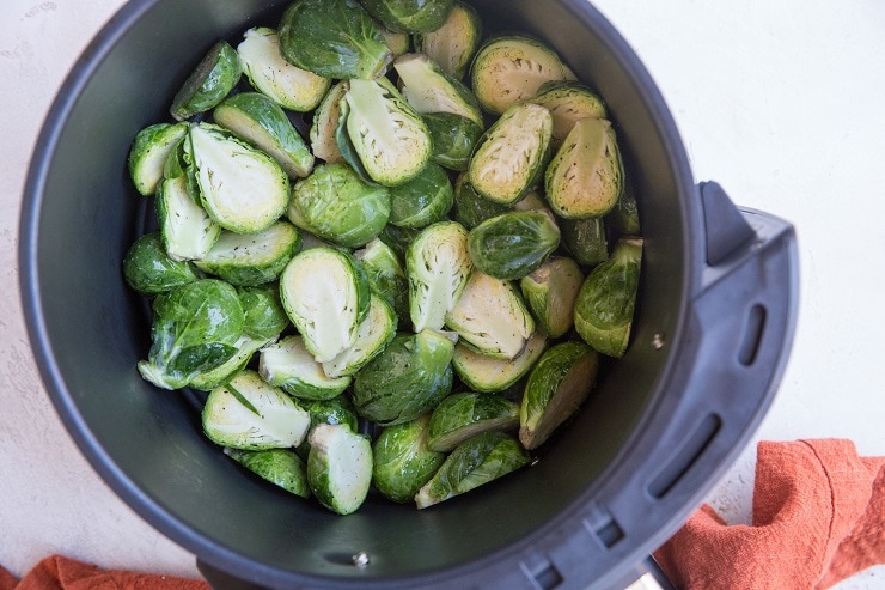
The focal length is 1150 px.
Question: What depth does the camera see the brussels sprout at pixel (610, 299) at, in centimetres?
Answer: 39.9

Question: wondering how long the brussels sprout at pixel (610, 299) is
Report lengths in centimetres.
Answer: 4.0

